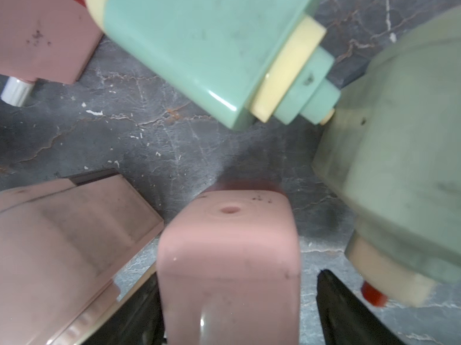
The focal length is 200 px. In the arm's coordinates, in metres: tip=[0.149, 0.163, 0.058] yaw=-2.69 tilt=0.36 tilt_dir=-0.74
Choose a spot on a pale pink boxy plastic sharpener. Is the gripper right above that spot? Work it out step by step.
Pale pink boxy plastic sharpener: at (228, 260)
Going straight down, the gripper lands at: (244, 280)
Gap right in the picture ≈ -0.002 m
Gap up in the picture ≈ 0.025 m
Picture right, in the arm's axes = (cos(yaw), sin(yaw)) = (cos(-2.69), sin(-2.69)) = (-0.900, -0.436)
Picture up, in the arm's axes = (-sin(yaw), cos(yaw)) = (0.436, -0.900)
Move = gap right × picture right + gap up × picture up = -0.002 × (-0.900, -0.436) + 0.025 × (0.436, -0.900) = (0.013, -0.022) m
Goal = tip + move = (0.149, 0.163) + (0.013, -0.022) = (0.162, 0.141) m
Length of the move = √(0.013² + (-0.022)²) = 0.026 m
Lined up (within 0.02 m)? 0.026 ≥ 0.02, so no
